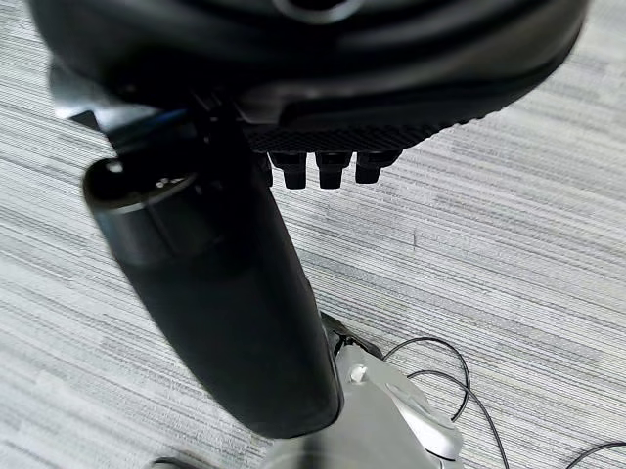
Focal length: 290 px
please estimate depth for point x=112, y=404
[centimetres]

63.1 cm.

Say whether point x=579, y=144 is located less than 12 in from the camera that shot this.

No.

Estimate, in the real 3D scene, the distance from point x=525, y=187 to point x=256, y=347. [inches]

27.0 in.

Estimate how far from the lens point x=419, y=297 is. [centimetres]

57.5 cm.

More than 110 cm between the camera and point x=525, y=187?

No.

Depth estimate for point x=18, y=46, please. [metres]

0.829 m.

